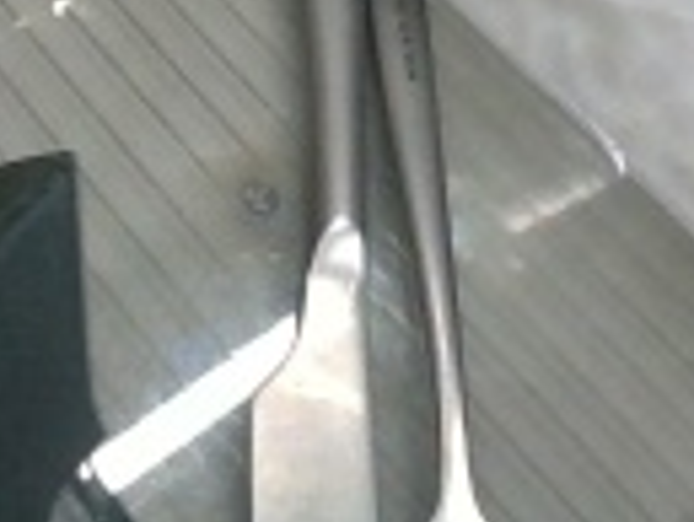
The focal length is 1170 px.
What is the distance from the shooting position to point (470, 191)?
24.1 cm

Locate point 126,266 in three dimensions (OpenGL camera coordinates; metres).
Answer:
(-0.040, -0.001, -0.216)

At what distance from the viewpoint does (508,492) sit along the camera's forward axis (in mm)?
206

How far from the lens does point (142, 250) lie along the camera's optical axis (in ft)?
0.72

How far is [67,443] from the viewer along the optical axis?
9.5 centimetres

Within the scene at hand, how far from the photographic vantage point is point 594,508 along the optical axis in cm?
20.7

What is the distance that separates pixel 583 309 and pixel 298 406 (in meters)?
0.06

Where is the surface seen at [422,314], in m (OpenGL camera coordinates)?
(0.015, -0.010, -0.221)

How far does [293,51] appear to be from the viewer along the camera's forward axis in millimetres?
255

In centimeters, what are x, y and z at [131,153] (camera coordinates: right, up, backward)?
(-4.2, 2.1, -23.1)

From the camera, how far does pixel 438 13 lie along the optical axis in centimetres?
27.0

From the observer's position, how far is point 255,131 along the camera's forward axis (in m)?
0.24

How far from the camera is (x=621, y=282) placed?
0.771ft

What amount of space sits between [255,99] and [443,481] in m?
0.09

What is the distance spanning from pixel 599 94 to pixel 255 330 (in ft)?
0.31
